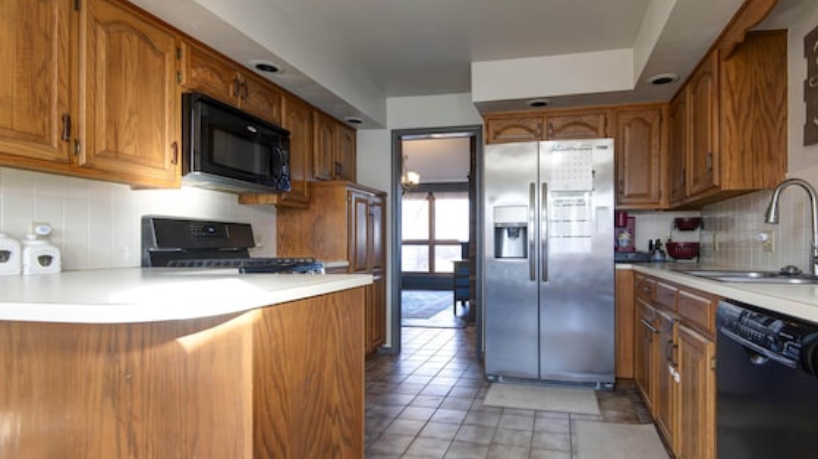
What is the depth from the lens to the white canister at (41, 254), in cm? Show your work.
Edges: (36, 235), (36, 274)
Physical size across the view ≈ 16.0 cm
Size in the image = 274 - 235 = 39 px
Focal length ≈ 430 px
Distance from the camera = focal length × physical size / size in the image = 430 × 16.0 / 39 = 176.4 cm
